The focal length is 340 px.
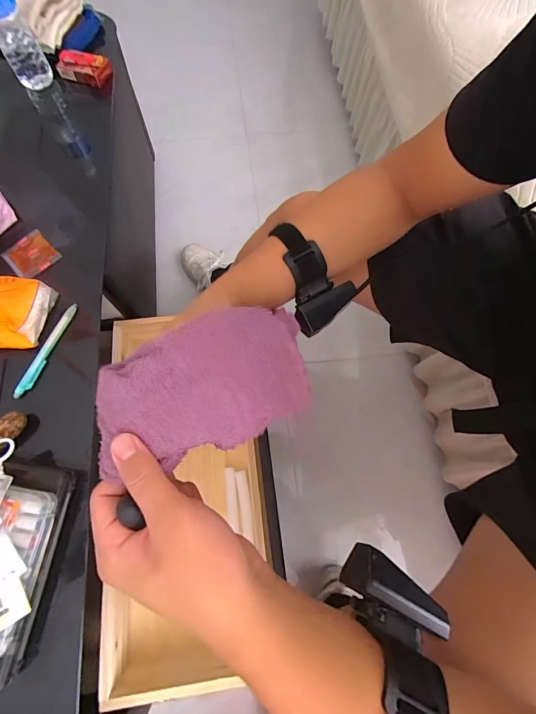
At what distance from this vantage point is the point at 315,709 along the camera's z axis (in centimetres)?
18.4

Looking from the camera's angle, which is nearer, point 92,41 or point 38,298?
point 38,298

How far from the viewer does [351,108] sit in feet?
3.160

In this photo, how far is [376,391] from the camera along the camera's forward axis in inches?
34.01

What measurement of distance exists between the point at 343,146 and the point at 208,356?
1.042 m

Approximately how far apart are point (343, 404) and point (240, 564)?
2.302 ft

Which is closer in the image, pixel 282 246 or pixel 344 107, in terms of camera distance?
pixel 282 246

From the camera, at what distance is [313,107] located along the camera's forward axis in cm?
97.4

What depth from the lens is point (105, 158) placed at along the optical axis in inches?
30.40

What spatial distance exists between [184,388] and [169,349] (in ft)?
0.086

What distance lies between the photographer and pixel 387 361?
2.825 feet

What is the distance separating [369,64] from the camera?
813mm

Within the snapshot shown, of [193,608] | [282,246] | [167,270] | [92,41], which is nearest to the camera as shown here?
[193,608]

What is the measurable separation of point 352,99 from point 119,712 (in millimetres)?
1382

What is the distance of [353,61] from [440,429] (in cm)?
105.5

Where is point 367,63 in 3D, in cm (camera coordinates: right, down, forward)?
(26.7, -79.2, 84.2)

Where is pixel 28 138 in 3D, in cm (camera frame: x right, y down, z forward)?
(-48.3, -44.4, 61.8)

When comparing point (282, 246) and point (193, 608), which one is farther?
point (282, 246)

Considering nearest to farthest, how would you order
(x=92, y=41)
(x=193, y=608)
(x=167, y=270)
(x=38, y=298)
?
(x=193, y=608), (x=38, y=298), (x=92, y=41), (x=167, y=270)

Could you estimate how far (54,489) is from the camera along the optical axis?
39.5 centimetres

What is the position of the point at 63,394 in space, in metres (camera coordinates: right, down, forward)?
(-0.438, 0.073, 0.715)

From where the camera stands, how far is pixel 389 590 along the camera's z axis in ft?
0.812

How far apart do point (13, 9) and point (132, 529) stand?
30.64 inches
